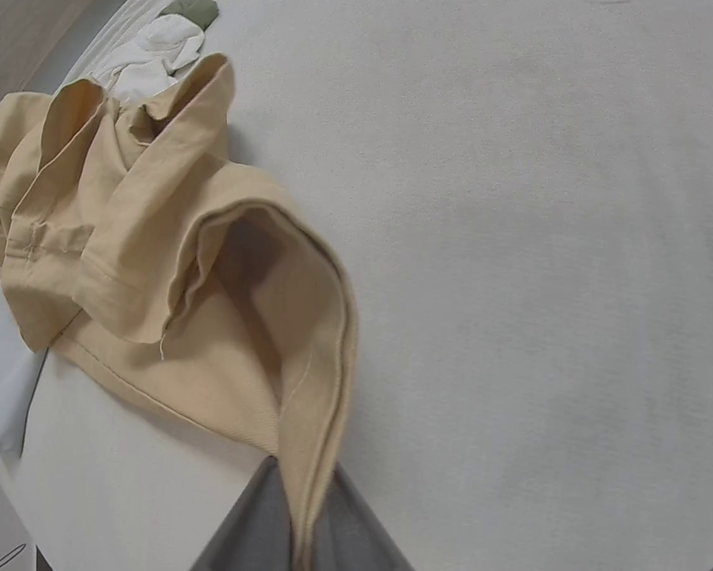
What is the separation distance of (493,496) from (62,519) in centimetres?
29.0

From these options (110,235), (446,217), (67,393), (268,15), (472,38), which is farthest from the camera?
(268,15)

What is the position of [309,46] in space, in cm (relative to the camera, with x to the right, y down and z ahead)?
(-2.8, -17.3, 20.5)

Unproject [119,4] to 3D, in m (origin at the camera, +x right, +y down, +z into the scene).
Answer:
(-0.758, -0.975, 0.716)

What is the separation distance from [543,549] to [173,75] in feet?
1.397

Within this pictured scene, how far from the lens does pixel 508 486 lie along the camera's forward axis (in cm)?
9.6

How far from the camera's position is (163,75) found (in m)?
0.243

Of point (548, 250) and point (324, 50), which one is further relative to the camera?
point (324, 50)

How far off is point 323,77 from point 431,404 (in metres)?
0.193

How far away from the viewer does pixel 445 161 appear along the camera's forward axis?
141 mm

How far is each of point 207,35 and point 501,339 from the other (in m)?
0.399

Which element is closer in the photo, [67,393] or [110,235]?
[110,235]

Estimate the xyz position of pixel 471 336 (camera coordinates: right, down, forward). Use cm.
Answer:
(4.1, 1.8, 11.6)

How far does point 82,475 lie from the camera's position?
15.8cm

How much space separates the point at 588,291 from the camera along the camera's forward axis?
104mm

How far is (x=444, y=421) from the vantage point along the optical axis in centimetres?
11.0

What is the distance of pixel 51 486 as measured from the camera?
0.167 metres

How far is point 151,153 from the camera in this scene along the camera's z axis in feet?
0.369

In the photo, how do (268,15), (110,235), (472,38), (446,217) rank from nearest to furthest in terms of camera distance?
(110,235), (446,217), (472,38), (268,15)

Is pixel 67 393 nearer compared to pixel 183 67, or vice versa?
pixel 67 393

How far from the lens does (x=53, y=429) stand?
0.183 metres

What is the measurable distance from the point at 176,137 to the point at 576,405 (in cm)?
17.7

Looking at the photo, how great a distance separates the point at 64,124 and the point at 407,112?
21.5 cm
